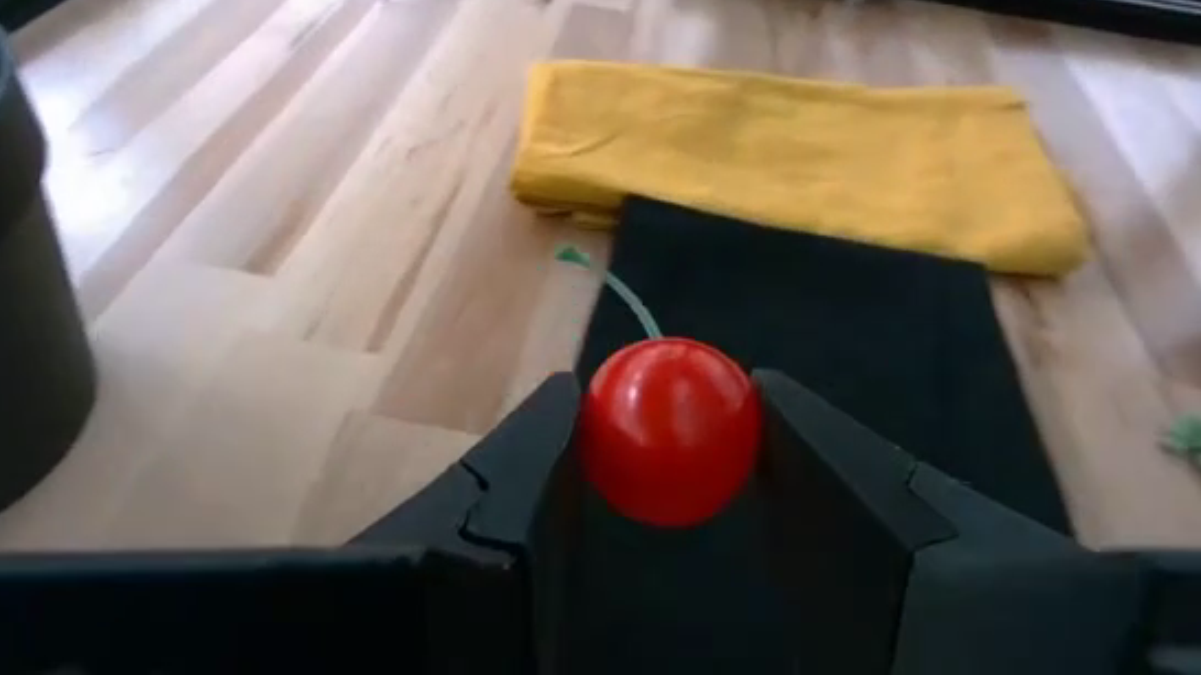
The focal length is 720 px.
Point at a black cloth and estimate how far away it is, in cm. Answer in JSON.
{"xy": [828, 344], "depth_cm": 23.3}
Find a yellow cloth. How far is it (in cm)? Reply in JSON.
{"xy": [786, 161], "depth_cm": 31.3}
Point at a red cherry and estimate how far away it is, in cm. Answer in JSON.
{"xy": [669, 429], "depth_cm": 8.9}
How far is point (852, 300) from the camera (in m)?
0.246
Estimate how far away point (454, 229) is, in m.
0.269
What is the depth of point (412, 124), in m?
0.314
